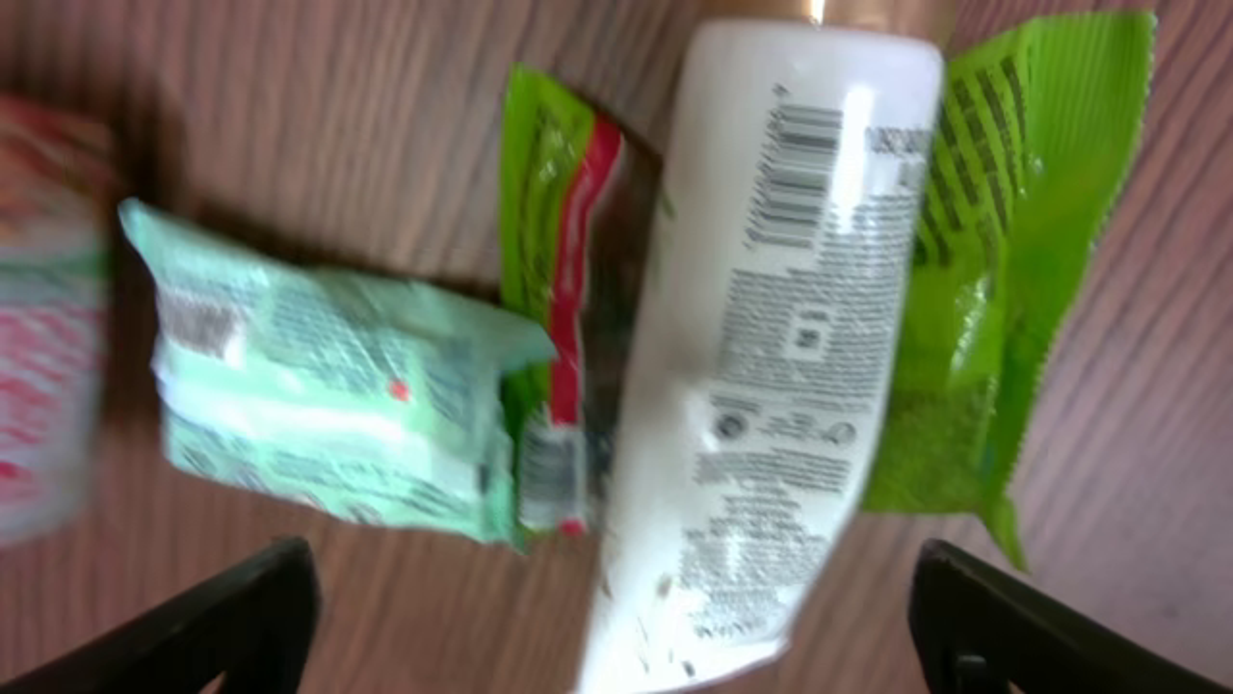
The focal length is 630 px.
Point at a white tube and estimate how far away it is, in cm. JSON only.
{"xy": [806, 99], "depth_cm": 11.6}
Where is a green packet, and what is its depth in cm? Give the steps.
Location: (332, 367)
Edge pixels: (283, 497), (348, 273)
Size in the image = sqrt((348 - 283)^2 + (497 - 273)^2) = 233 px
Real size ≈ 6.9 cm
Depth = focal length * real size / size in the image = 630 * 6.9 / 233 = 18.7 cm
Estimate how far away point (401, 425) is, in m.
0.174
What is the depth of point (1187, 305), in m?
0.188
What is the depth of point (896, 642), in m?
0.226
